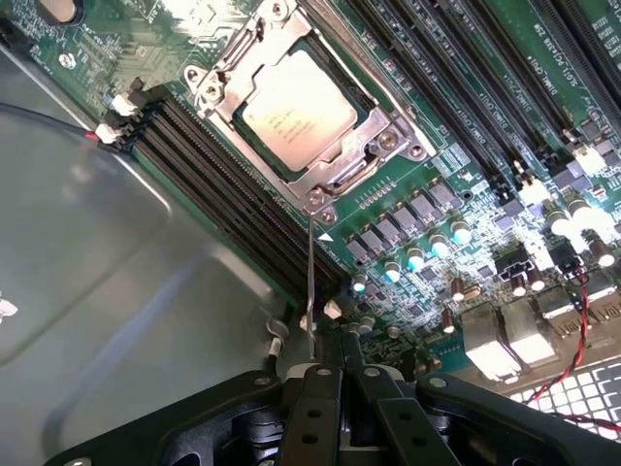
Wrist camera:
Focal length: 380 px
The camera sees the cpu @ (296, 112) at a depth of 170 millimetres.
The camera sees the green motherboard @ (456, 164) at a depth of 172 millimetres.
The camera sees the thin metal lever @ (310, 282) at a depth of 218 millimetres.
